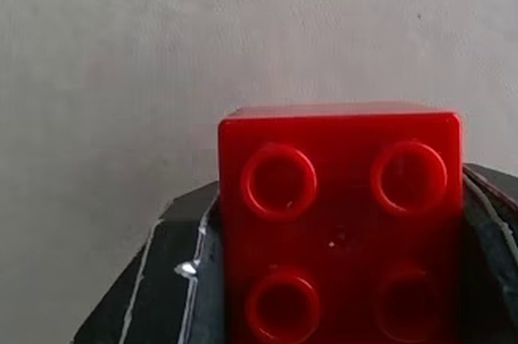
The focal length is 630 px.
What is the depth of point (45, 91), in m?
0.113
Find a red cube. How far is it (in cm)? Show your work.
Position in the image: (342, 195)
Edges: (224, 231), (461, 224)
Apparent span = sqrt((461 - 224)^2 + (231 - 224)^2) = 237 px
Real span: about 3.0 cm
Distance = focal length * real span / apparent span = 630 * 3.0 / 237 = 8.0 cm
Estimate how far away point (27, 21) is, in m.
0.113
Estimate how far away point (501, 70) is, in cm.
12.2
